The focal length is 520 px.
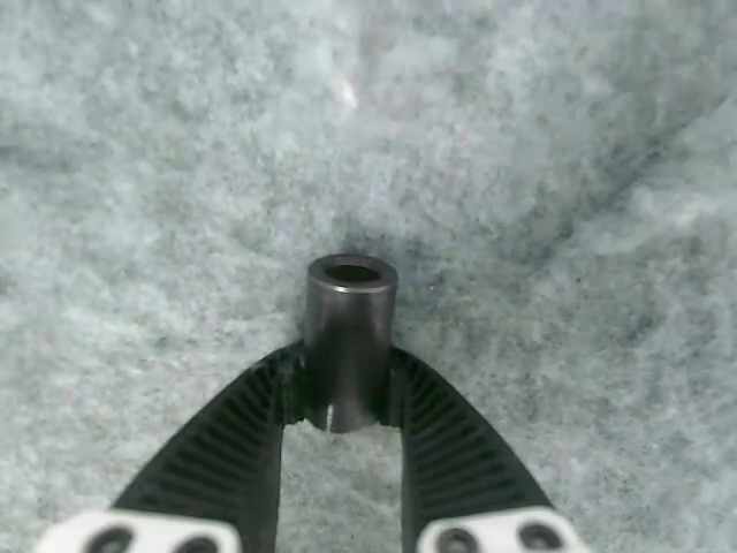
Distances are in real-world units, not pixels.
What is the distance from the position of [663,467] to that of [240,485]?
0.364ft

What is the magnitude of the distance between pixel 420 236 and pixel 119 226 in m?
0.066

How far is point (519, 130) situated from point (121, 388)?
0.357 ft

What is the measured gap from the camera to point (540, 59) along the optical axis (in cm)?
10.8

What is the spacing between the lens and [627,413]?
0.430ft

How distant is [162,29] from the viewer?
10.4cm

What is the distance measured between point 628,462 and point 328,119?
4.47 inches

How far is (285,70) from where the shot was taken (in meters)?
0.106

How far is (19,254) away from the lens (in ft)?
0.374

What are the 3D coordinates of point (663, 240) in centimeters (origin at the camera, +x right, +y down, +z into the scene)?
(6.5, -0.8, 11.9)

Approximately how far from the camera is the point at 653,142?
113 mm

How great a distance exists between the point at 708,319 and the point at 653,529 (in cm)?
6.1

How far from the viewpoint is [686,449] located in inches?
5.31

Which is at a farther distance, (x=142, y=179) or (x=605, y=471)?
(x=605, y=471)

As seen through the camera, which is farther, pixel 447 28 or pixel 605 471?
pixel 605 471

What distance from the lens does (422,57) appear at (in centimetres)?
10.7

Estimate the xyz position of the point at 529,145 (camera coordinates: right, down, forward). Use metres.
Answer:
(0.032, -0.028, 0.112)

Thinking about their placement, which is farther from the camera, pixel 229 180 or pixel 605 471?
pixel 605 471

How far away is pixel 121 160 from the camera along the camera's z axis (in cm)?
11.0

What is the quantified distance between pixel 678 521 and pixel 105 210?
0.165m

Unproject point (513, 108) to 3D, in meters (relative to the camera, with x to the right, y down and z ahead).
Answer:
(0.028, -0.036, 0.110)
